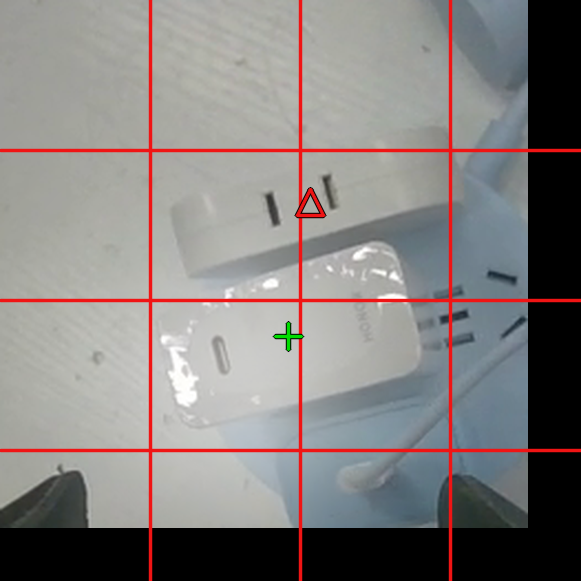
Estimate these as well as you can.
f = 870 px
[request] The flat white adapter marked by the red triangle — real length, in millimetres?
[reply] 61 mm
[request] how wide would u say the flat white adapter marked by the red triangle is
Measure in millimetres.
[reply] 16 mm
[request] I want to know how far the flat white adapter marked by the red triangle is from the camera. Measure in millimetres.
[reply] 179 mm
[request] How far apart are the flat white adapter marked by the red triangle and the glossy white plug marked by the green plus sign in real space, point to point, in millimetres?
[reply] 28 mm
